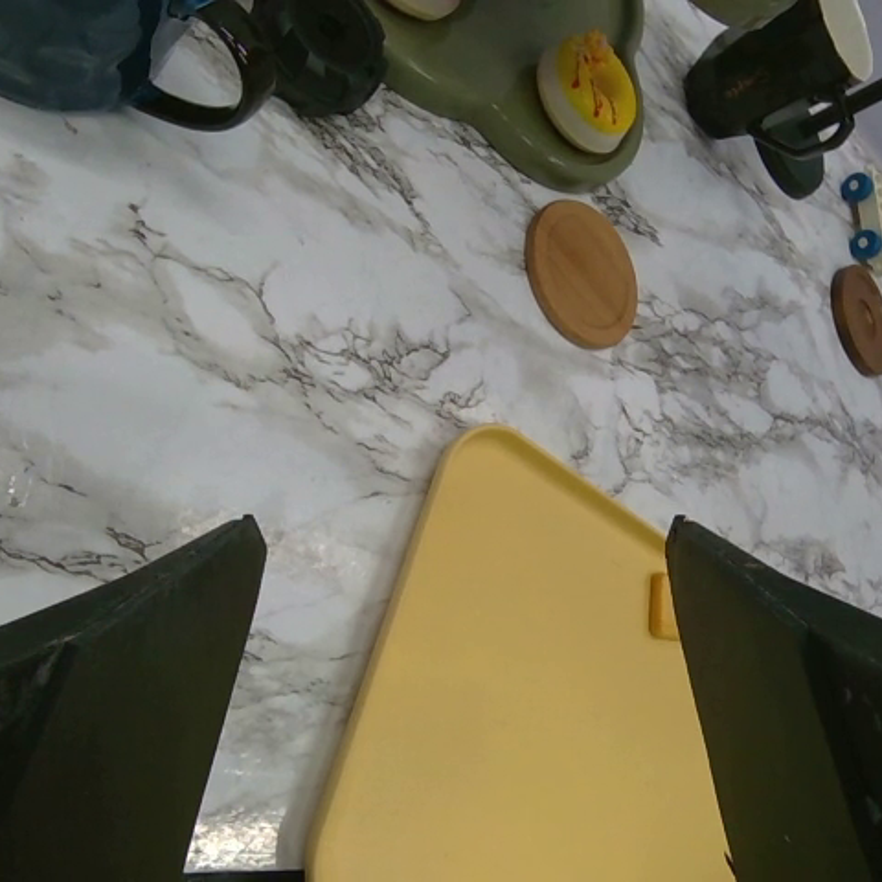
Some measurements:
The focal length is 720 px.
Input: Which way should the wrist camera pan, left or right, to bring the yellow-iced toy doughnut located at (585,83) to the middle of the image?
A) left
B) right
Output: B
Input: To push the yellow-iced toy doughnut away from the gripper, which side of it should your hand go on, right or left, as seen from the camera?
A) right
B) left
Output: B
